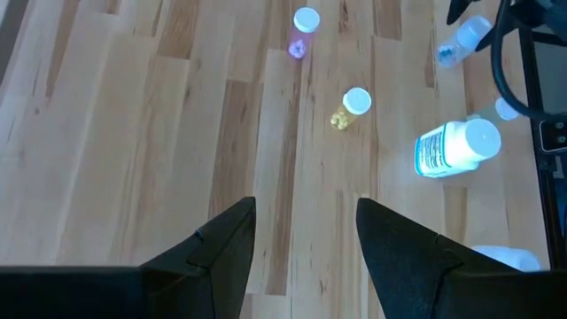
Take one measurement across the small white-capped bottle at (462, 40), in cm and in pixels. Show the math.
True size ≈ 3.1 cm
Endpoints: (454, 32), (472, 52)
Size in the image = sqrt((472 - 454)^2 + (52 - 32)^2) = 27 px
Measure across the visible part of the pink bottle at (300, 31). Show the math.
True size ≈ 2.3 cm
Endpoints: (292, 29), (312, 36)
Size in the image = sqrt((312 - 292)^2 + (36 - 29)^2) = 21 px
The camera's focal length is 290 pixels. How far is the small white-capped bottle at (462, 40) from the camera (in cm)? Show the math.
Depth = focal length * true size / size in the image = 290 * 3.1 / 27 = 33.3 cm
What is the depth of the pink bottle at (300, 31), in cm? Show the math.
Depth = focal length * true size / size in the image = 290 * 2.3 / 21 = 31.8 cm
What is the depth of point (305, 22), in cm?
29.5
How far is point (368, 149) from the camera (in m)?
0.341
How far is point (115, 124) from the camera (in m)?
0.306
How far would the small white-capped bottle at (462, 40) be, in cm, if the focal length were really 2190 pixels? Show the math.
Depth = focal length * true size / size in the image = 2190 * 3.1 / 27 = 251.4 cm
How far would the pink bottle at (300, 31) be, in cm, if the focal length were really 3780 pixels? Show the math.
Depth = focal length * true size / size in the image = 3780 * 2.3 / 21 = 414.0 cm
